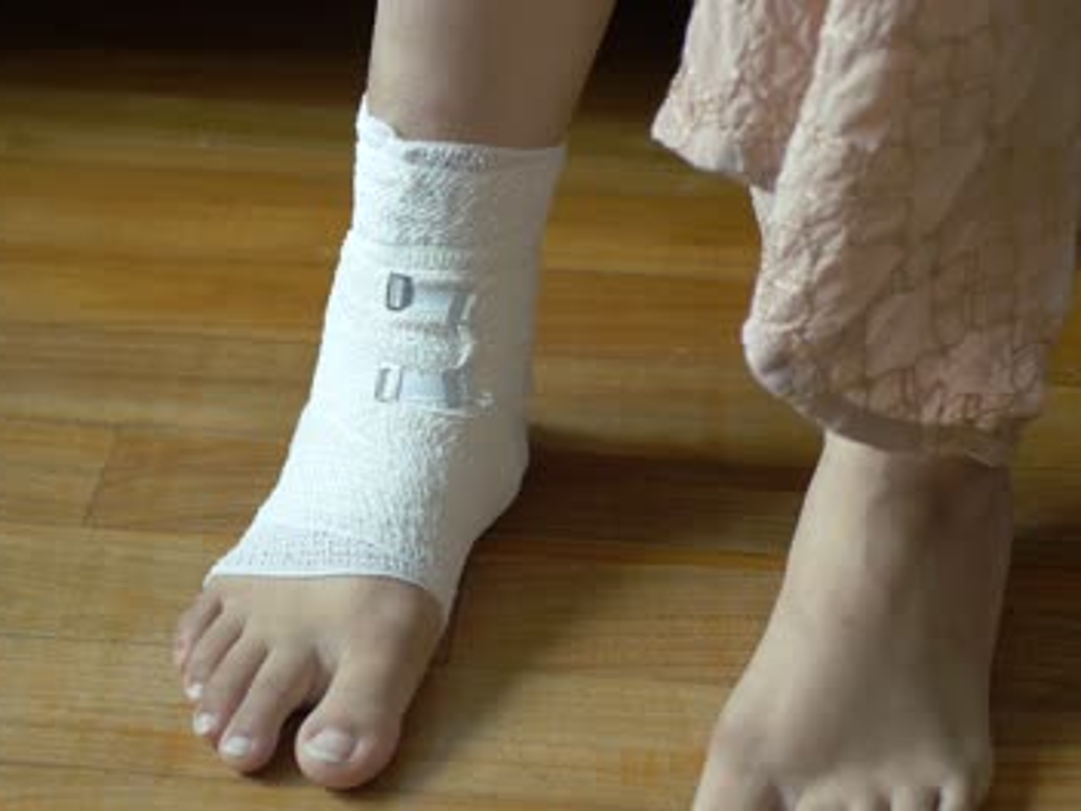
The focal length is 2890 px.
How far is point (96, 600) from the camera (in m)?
1.079
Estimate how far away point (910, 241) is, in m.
0.886
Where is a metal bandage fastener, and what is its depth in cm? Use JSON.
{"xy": [422, 385], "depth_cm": 108.8}
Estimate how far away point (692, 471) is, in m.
1.157
